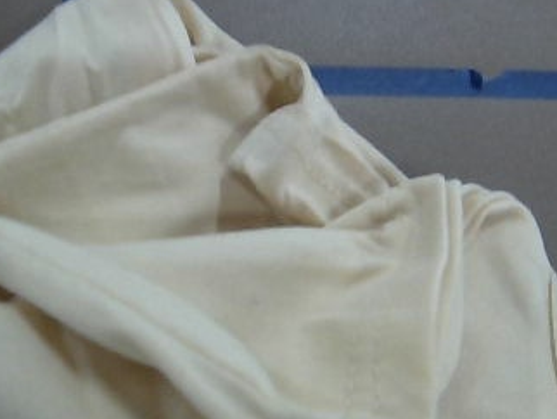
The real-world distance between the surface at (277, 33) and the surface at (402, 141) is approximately 52 millimetres.
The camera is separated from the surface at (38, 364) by 171 millimetres.
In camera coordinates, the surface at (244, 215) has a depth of 233 millimetres.
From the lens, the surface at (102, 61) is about 233 millimetres away.
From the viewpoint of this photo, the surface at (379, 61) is 260 millimetres away.
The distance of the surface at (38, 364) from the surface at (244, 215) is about 82 millimetres.
